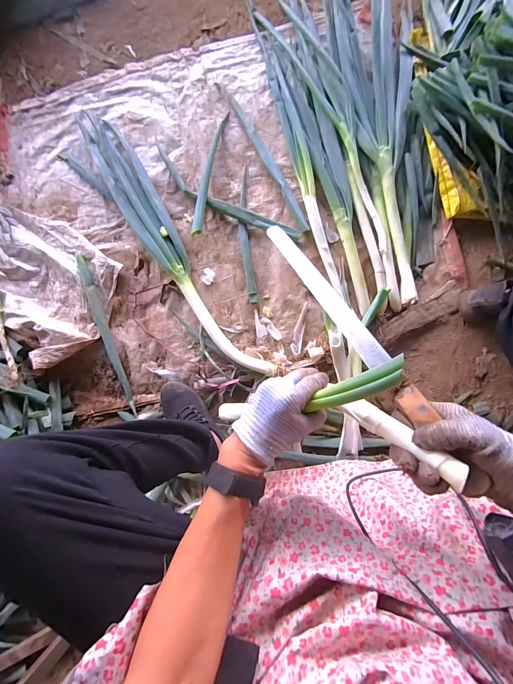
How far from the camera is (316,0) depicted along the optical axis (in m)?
0.845

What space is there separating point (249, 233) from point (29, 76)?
0.866m

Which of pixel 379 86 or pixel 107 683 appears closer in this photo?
pixel 107 683

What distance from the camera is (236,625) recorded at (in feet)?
0.921

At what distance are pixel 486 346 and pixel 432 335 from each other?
12.0 cm

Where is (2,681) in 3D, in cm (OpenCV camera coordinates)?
(-56.9, 76.0, 65.6)

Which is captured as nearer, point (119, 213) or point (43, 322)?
point (43, 322)

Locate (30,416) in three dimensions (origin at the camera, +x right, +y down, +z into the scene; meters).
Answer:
(-0.547, 0.179, 0.708)

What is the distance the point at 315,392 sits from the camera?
32.1 centimetres

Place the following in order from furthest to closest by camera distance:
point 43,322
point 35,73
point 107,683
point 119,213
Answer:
point 35,73
point 119,213
point 43,322
point 107,683

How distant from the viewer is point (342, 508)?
17.07 inches

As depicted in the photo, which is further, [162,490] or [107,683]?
[162,490]

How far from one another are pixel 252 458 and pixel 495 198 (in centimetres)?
81.9

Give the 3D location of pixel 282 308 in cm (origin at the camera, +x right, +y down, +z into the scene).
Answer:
(6.4, -8.1, 71.8)

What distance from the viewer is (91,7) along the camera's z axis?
0.890 m

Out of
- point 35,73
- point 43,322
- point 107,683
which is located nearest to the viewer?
point 107,683

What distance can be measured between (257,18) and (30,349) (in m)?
1.113

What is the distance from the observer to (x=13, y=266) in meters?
0.806

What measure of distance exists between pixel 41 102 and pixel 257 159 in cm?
68.2

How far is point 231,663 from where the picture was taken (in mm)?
266

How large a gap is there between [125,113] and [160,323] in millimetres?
624

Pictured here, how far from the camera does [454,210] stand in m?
0.698

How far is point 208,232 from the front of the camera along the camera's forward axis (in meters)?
0.774
